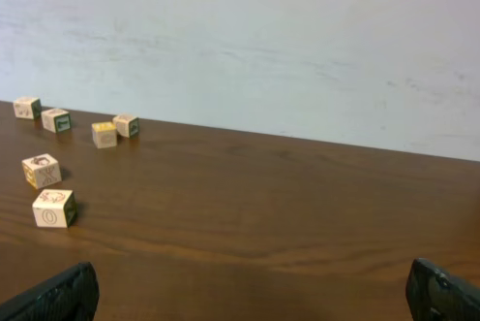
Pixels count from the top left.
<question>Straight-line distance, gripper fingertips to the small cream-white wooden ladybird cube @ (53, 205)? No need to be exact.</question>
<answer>12 in</answer>
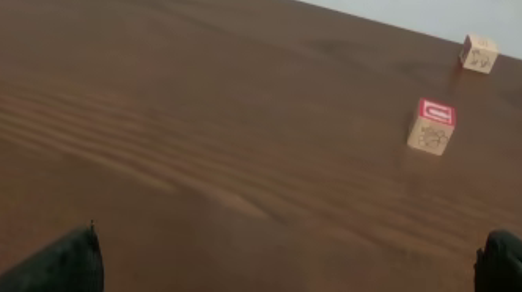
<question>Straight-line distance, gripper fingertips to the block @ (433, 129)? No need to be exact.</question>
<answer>13 in</answer>
